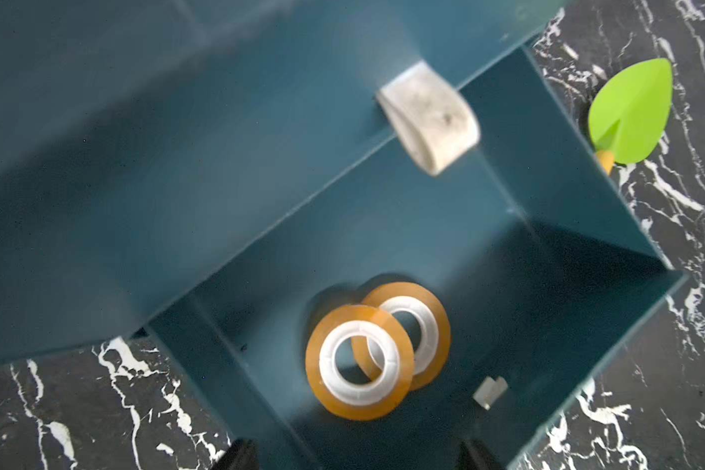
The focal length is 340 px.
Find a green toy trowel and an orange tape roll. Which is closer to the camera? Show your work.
Green toy trowel: at (629, 110), depth: about 31.6 cm
Orange tape roll: at (376, 401), depth: about 19.6 cm
Compare the depths: 19.6 < 31.6
Closer to the camera: orange tape roll
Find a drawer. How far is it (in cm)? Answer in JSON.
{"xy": [519, 236], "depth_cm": 22.5}
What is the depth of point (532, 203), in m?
0.207
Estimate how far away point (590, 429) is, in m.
0.283
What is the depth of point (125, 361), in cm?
23.1
